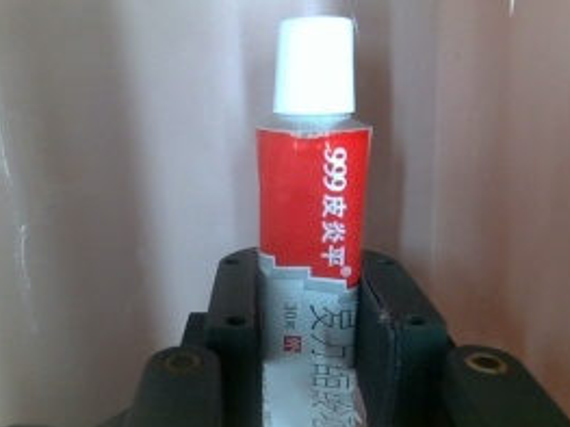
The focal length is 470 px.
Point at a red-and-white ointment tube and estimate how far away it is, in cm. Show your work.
Location: (313, 139)
Edge pixels: (261, 267), (358, 270)
Size in the image = √((358 - 261)² + (270 - 267)²) = 97 px
True size ≈ 1.8 cm
Distance = focal length × true size / size in the image = 470 × 1.8 / 97 = 8.7 cm
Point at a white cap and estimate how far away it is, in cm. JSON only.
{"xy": [313, 81], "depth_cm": 8.0}
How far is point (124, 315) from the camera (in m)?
0.118
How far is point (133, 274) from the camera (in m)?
0.116
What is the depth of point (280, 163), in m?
0.082
